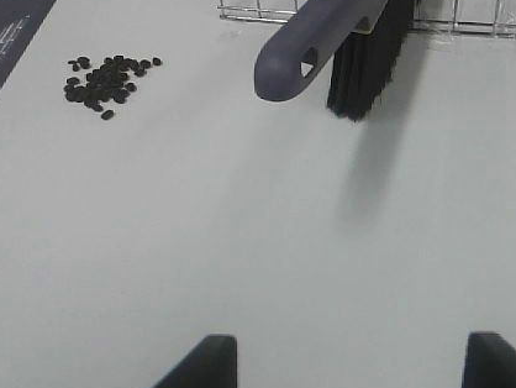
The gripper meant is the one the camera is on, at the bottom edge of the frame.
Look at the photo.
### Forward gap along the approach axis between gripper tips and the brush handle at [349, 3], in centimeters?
28.9

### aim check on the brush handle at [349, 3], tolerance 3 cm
no

